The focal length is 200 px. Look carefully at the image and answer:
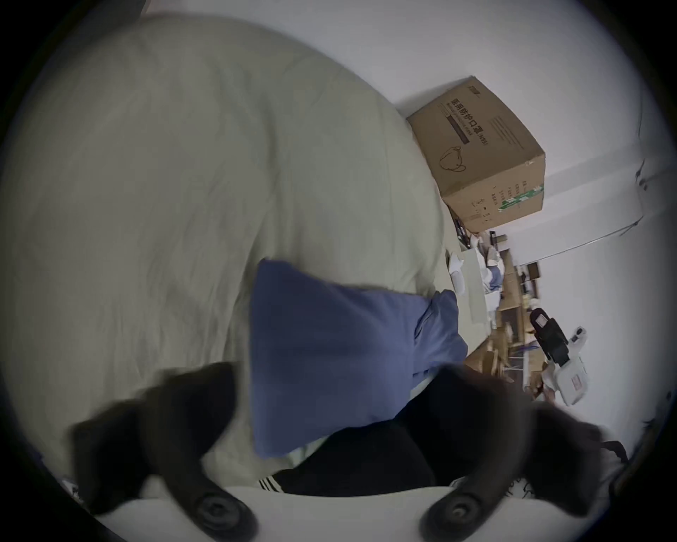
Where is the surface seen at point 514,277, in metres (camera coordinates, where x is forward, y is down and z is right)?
(1.274, 0.045, 1.493)

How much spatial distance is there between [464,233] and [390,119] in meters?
0.59

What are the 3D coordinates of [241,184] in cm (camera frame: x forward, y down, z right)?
(18.5, -9.3, -10.4)

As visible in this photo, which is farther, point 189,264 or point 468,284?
point 468,284

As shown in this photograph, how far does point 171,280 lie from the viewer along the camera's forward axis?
126 mm

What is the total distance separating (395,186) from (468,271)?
1.535ft

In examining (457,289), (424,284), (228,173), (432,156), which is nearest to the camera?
(228,173)

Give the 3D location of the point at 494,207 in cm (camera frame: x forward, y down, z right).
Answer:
(73.6, -30.8, 73.9)

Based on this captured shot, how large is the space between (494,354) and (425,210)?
1.20 m

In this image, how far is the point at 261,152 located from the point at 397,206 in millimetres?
286

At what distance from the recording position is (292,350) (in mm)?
151

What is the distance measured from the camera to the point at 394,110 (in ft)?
2.40

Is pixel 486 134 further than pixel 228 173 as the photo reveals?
Yes

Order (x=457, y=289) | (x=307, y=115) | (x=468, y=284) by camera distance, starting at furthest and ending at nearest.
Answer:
(x=468, y=284), (x=457, y=289), (x=307, y=115)

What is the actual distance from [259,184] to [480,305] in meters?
0.76

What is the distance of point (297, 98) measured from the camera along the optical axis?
28.5cm

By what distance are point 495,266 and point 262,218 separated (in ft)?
3.97

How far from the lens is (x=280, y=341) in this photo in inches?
5.83

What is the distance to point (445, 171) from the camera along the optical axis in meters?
0.71

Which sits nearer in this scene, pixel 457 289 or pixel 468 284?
pixel 457 289

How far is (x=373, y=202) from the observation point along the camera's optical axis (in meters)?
0.34

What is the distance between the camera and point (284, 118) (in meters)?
0.25

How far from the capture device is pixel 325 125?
0.31 meters
